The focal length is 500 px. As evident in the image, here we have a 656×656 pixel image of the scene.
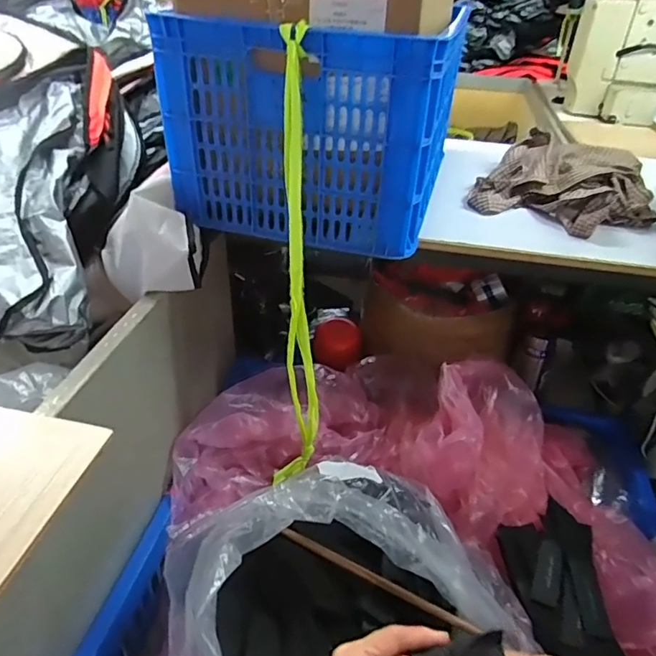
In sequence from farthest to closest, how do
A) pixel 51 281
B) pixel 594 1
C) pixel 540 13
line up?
pixel 540 13 → pixel 594 1 → pixel 51 281

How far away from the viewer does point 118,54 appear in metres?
1.154

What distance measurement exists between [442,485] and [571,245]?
0.491 m

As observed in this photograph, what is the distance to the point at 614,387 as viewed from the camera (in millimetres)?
1131

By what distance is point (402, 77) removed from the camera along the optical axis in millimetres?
630

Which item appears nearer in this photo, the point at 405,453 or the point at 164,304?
the point at 164,304

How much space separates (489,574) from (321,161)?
661 mm

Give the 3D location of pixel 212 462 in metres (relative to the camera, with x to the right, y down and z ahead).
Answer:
(-0.202, 0.236, 0.889)

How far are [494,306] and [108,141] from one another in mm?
803

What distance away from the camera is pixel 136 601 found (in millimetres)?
774

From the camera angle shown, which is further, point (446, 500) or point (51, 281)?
point (446, 500)

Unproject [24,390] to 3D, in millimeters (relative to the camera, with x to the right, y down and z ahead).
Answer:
(-376, 78, 630)

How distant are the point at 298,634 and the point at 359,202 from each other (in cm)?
59.7

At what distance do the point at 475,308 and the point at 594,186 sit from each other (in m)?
0.329

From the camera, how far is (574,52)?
1.602m

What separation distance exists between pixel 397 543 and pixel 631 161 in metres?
0.828

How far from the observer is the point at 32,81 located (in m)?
0.861

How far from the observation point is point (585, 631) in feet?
2.225

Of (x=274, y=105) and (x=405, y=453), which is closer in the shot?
(x=274, y=105)

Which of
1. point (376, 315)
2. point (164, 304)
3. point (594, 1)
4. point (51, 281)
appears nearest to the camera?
point (51, 281)

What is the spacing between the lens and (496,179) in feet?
3.269

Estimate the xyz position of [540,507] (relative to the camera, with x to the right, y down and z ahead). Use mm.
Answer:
(366, 309, 859)

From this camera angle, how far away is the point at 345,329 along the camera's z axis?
3.793 feet
